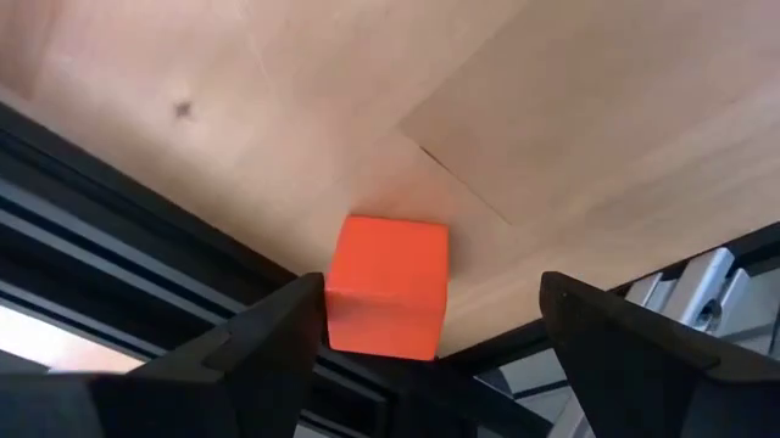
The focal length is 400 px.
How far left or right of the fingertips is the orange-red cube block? left: 1.2 cm
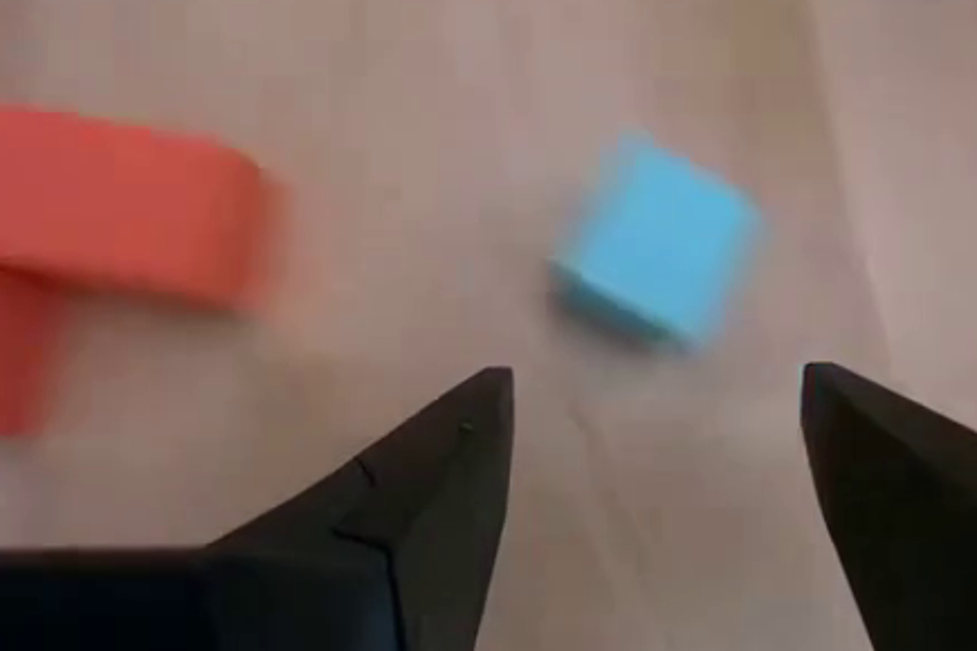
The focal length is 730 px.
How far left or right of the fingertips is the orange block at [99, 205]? left: 9.6 cm
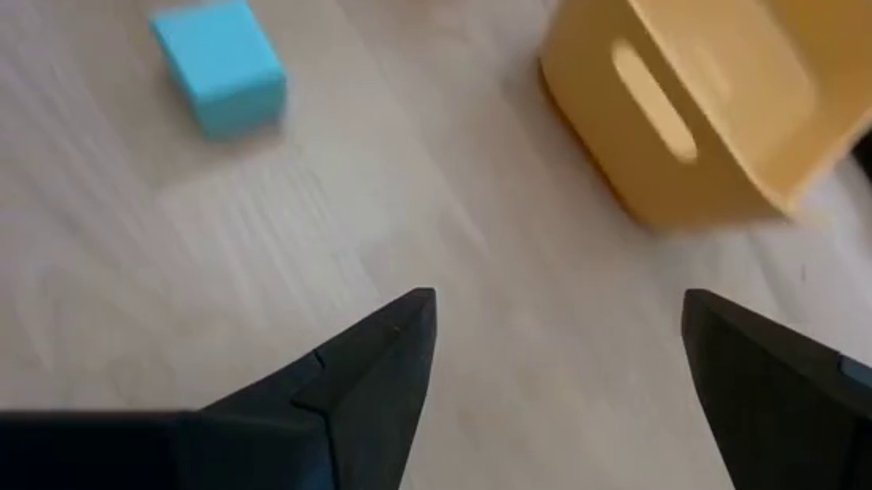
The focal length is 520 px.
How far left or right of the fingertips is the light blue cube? left: 10.1 cm
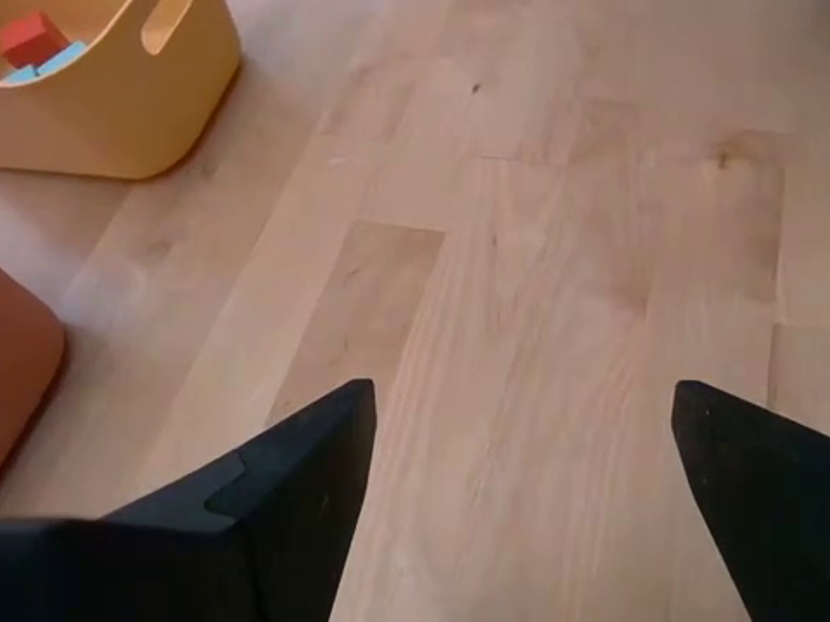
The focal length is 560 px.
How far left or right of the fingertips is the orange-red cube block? left: 28.1 cm
